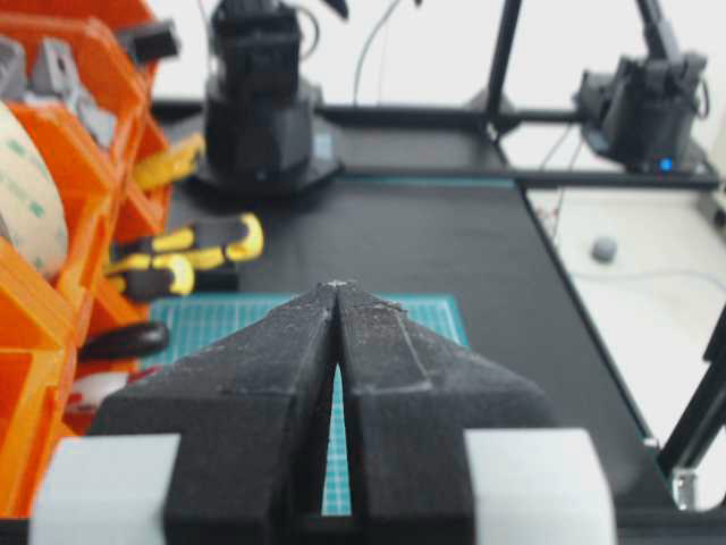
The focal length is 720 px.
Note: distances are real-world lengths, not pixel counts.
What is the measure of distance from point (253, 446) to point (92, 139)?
1.009 ft

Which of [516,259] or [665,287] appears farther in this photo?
[665,287]

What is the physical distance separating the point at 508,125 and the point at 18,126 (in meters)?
0.819

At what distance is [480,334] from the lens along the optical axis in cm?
65.0

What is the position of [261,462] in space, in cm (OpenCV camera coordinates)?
(-0.8, 1.8, 6.8)

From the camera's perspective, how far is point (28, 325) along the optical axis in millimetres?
251

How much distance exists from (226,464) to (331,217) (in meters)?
0.715

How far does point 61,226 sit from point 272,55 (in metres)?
0.492

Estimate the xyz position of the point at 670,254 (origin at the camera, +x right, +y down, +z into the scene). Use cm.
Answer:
(91.3, -3.7, 204.5)

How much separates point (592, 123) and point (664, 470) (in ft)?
1.843

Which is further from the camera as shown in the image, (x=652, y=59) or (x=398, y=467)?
(x=652, y=59)

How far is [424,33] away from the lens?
2.095m

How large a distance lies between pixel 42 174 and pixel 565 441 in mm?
244

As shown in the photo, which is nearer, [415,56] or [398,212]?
[398,212]

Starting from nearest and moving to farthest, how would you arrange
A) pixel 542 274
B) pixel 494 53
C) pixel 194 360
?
1. pixel 194 360
2. pixel 542 274
3. pixel 494 53

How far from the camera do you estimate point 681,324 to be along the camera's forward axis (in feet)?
5.940

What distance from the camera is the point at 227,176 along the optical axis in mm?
790

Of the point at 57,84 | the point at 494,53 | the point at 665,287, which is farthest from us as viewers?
the point at 665,287

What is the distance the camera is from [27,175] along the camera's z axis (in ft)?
0.857

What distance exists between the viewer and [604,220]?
2.155m

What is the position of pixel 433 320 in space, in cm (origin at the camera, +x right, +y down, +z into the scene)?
(7.7, 4.8, 66.0)

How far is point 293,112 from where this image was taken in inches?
30.71

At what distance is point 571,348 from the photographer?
25.44 inches
